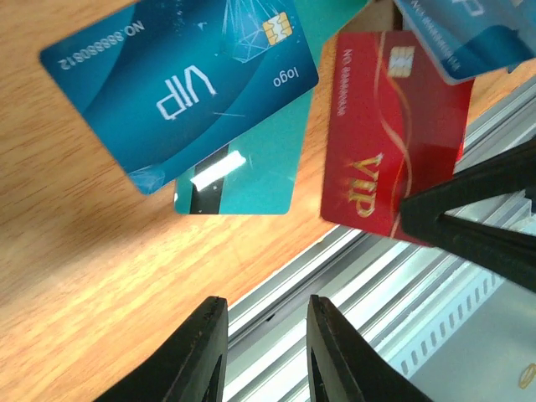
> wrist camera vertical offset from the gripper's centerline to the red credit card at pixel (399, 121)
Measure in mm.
43 mm up.
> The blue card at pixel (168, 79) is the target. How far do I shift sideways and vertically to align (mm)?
34 mm to the left, then 60 mm up.
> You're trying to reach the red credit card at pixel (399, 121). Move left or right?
Right.
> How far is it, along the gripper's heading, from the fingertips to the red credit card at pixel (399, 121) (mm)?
63 mm.
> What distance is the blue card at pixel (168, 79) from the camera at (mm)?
109 mm.
